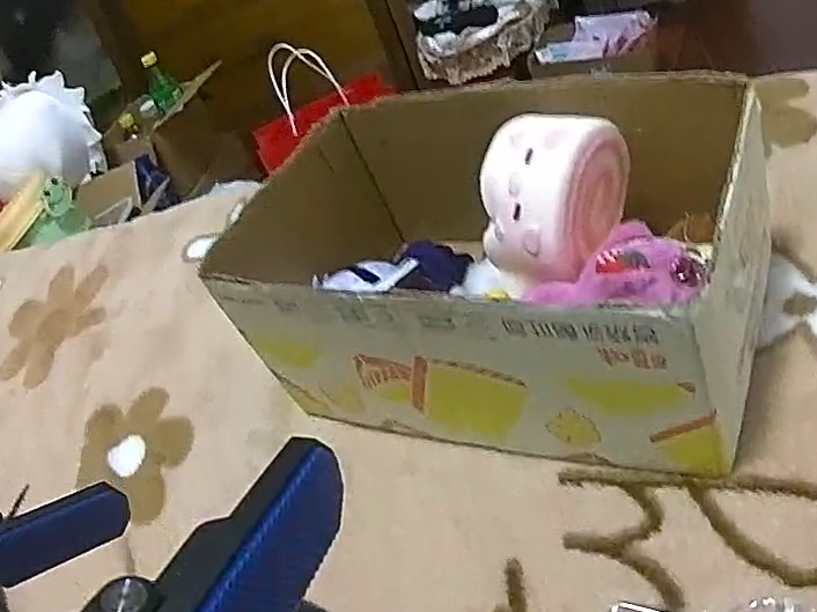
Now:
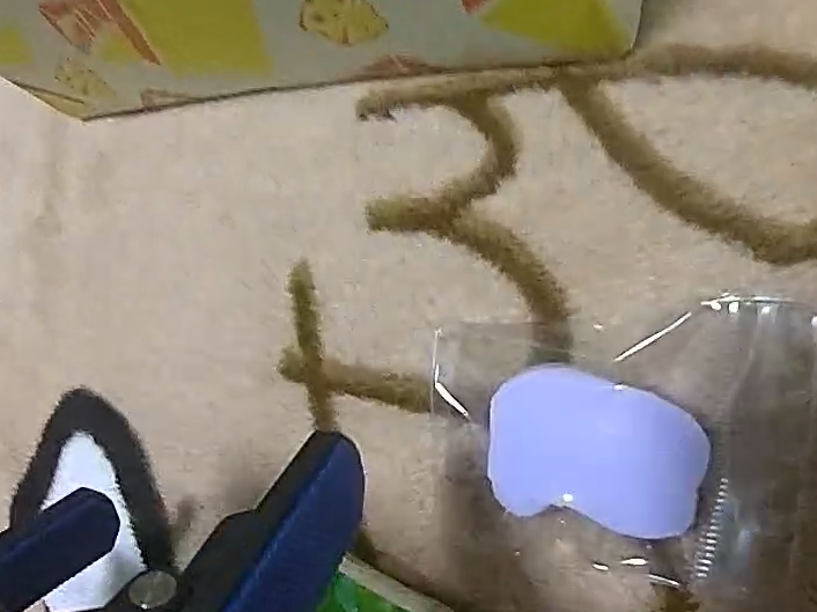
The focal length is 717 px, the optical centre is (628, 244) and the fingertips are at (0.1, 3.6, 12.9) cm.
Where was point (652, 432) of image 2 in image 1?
out of view
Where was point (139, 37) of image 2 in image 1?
[421, 395]
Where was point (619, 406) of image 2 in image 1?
out of view
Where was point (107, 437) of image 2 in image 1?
out of view
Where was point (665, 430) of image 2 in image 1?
out of view
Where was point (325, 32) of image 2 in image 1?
[557, 433]
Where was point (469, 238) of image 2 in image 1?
[630, 561]
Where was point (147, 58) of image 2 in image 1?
[415, 406]
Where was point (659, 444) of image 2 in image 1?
out of view
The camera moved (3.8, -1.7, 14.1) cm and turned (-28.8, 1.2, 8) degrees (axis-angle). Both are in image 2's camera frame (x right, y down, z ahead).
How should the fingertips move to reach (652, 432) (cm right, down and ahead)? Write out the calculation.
Same point in image 1: out of view, so can't triangulate
Depth ≈ 12.4 cm
Right of the camera = (x - centre x) × depth / focal length = (652 - 628) × 12.4 / 717 = 0.4 cm
Down from the camera = (y - centre y) × depth / focal length = (432 - 244) × 12.4 / 717 = 3.3 cm
Offset = (right, down, depth) - fingertips = (0.4, 3.3, 12.4) - (0.1, 3.6, 12.9) = (0.3, -0.3, -0.5) cm
Between the fingers? yes
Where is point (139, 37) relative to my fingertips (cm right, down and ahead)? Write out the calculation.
Same point in image 1: (421, 395)
Lens distortion: too large to triangulate
Depth ≈ 15.8 cm
Right of the camera ≈ -13.5 cm
Down from the camera ≈ -5.7 cm
Offset = (right, down, depth) - fingertips = (-13.5, -5.7, 15.8) - (0.1, 3.6, 12.9) = (-13.6, -9.3, 2.9) cm
Between the fingers? no
